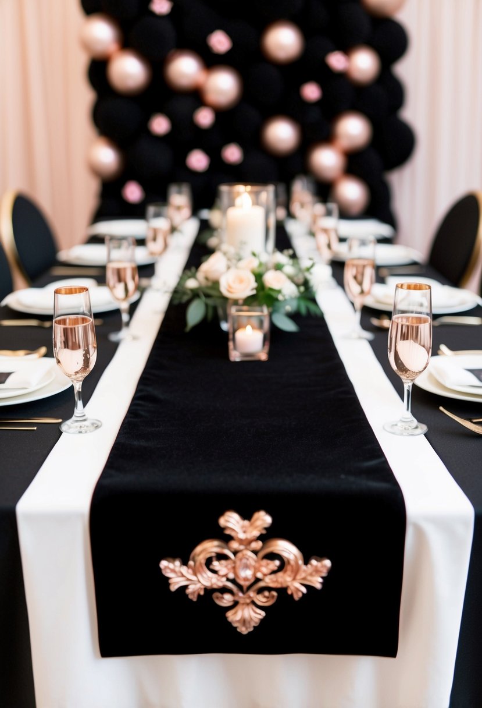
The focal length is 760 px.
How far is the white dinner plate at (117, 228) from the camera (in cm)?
316.0
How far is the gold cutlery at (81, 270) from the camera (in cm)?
236.5
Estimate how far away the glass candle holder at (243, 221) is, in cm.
187.9
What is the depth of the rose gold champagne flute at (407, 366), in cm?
108.9
